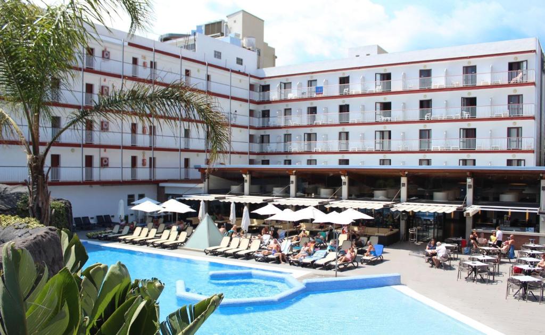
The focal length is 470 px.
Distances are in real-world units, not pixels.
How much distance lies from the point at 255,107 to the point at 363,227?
79.5 ft

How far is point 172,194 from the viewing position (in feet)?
115

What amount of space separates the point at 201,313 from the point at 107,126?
32425 mm

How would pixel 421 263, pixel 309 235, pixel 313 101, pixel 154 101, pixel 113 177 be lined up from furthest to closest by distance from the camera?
pixel 313 101 > pixel 113 177 > pixel 309 235 > pixel 421 263 > pixel 154 101

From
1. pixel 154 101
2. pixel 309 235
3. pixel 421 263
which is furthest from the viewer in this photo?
pixel 309 235

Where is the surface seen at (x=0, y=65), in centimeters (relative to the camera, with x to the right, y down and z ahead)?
(-531, -199, 913)

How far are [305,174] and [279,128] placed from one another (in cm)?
1355

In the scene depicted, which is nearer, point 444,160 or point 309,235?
point 309,235

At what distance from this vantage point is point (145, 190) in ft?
117

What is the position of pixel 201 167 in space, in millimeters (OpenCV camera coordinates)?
(-5119, 0, 33688)

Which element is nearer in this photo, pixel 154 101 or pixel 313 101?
pixel 154 101

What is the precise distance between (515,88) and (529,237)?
691 inches

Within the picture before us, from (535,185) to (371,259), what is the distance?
1500cm

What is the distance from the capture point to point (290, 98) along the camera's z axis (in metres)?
43.9

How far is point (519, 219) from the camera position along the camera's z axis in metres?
25.5

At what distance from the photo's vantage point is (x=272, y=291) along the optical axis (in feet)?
53.5

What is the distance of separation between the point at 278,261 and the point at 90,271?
15871 millimetres

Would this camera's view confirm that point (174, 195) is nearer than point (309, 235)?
No

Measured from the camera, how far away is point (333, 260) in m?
18.7

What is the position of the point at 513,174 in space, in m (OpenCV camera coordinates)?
(13.28, 0.41, 25.72)

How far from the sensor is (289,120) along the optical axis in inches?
1726

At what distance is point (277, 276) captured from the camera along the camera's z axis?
17375mm

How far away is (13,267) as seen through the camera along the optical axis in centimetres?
295
